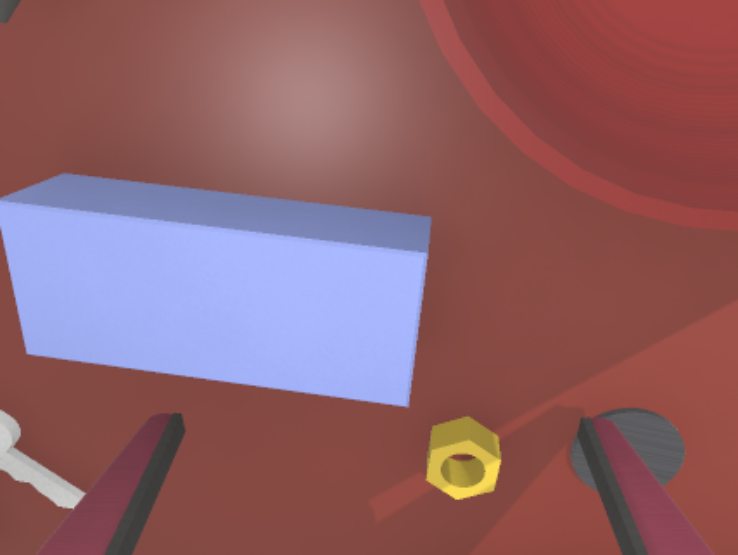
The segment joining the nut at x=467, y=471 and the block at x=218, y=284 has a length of 8 centimetres.
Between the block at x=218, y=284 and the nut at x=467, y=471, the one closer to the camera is the block.
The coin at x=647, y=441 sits 13 centimetres from the camera.
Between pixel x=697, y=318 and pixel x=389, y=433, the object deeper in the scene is pixel x=389, y=433.
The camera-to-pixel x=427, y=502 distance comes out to 15 centimetres.
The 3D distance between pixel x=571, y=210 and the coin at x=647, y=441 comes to 6 centimetres.
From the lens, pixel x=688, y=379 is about 12 centimetres away.
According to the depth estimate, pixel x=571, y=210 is 11 centimetres from the camera.
